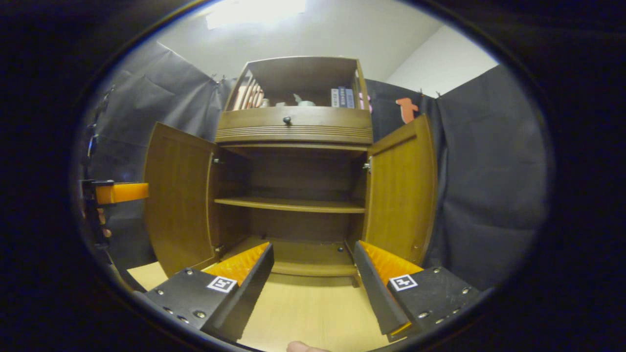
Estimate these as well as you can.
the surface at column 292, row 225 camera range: 33in
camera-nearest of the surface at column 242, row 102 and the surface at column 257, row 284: the surface at column 257, row 284
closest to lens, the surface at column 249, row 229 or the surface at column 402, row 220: the surface at column 402, row 220
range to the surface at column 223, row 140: 19in
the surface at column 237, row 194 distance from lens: 27in
